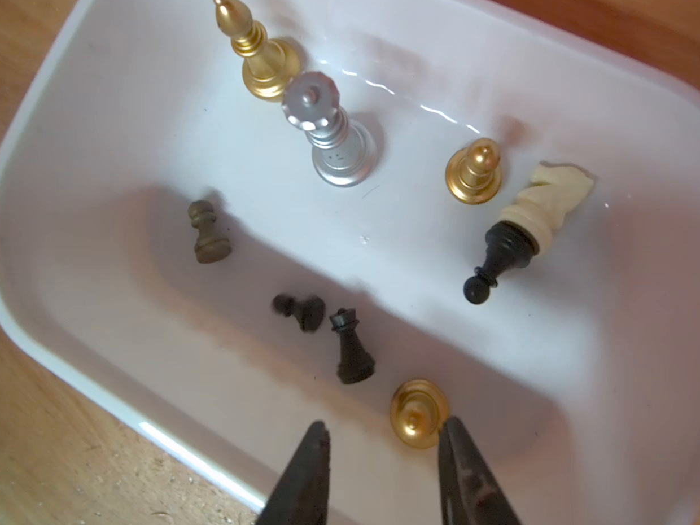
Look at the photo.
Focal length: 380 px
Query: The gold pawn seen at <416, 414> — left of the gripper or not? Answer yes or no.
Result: No
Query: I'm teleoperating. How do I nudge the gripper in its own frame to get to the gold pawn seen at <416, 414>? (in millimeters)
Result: 12mm right, then 51mm down, then 48mm forward
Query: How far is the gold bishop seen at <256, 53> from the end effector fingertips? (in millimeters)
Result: Around 154mm
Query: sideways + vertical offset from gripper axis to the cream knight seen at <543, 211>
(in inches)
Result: 2.5in right, then 0.8in up
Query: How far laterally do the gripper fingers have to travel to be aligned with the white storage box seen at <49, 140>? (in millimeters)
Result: 132mm left
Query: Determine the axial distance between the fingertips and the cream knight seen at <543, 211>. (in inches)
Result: Around 3.3in
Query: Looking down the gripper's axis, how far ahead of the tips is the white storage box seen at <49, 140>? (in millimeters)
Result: Around 82mm
